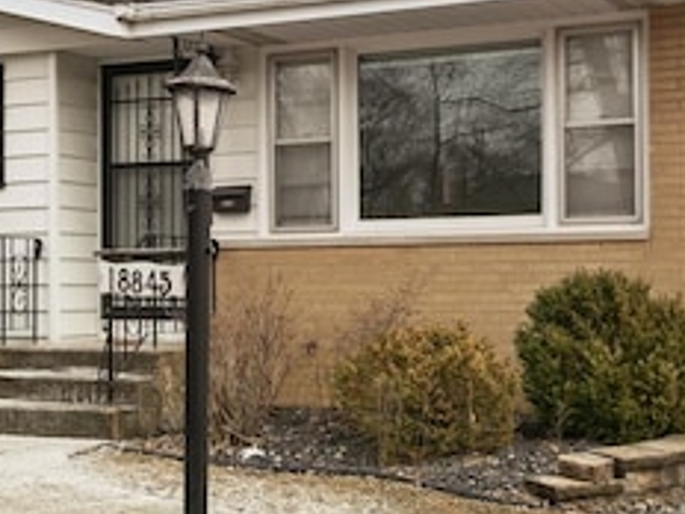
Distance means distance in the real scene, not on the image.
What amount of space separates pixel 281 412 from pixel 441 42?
115 inches

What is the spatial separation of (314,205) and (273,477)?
3.03 m

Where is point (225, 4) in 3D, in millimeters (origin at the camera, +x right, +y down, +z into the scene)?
(-843, -1819, 9575)

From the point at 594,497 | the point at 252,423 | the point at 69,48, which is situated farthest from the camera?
the point at 69,48

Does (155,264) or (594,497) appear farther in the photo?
(155,264)

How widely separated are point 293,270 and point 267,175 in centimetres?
76

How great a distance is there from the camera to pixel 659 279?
30.2 feet

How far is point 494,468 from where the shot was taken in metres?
7.76

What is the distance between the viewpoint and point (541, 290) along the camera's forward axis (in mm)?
8652

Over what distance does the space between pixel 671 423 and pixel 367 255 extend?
2715 mm

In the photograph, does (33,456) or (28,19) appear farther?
(28,19)

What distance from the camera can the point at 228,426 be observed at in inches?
346

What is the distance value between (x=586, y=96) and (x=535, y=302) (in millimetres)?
1764

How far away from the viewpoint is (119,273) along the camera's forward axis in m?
9.93

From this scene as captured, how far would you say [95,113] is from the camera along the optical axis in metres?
11.0

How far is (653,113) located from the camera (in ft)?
30.4

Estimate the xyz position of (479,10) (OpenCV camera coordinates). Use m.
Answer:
(0.94, -1.70, 9.27)

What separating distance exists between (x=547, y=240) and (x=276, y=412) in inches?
90.1

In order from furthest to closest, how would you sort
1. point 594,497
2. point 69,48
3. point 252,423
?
point 69,48, point 252,423, point 594,497

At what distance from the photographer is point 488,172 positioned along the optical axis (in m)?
9.75

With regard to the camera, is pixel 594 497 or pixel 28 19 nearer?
pixel 594 497

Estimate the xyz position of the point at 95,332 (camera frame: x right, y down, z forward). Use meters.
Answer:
(-2.06, 0.63, 11.06)

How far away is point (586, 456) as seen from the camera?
733 cm
